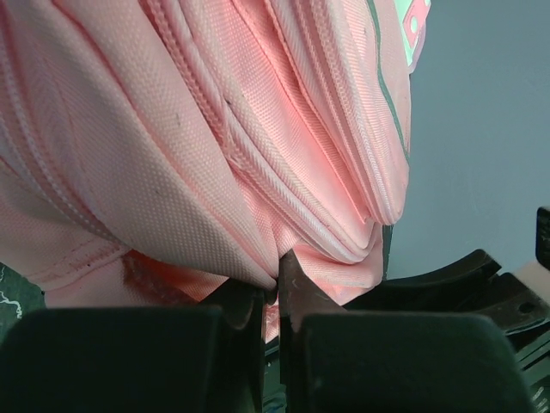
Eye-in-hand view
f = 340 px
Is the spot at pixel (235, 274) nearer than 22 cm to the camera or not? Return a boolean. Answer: true
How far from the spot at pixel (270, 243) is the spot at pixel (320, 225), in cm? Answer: 2.4 cm
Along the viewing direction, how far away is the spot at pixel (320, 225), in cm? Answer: 13.1 cm
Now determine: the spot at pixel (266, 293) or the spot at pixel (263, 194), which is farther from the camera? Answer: the spot at pixel (263, 194)
